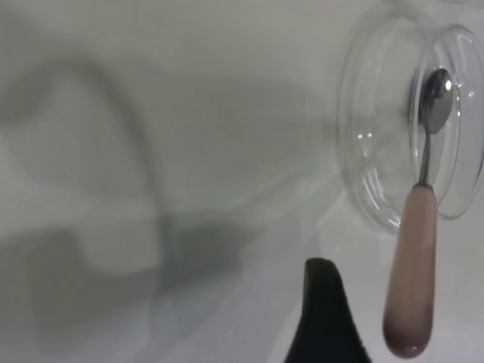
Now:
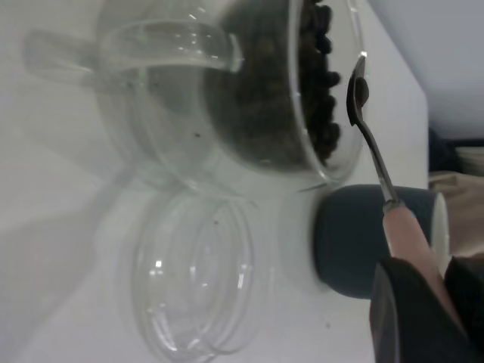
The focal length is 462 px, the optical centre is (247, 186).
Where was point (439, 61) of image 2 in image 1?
out of view
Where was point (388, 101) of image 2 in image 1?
out of view
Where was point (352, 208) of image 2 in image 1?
out of view
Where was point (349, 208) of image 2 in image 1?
out of view
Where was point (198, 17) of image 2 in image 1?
out of view
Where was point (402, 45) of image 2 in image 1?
out of view
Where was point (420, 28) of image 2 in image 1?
out of view
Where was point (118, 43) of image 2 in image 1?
out of view
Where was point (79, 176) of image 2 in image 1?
out of view
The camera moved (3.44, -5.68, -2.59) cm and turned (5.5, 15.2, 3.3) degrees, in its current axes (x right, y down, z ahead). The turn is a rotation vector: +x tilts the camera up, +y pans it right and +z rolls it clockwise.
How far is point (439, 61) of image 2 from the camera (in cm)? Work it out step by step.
Match in image 1: out of view, so can't triangulate
Depth: about 69.5 cm
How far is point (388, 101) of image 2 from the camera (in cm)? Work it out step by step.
Match in image 1: out of view, so can't triangulate
Depth: about 60.4 cm
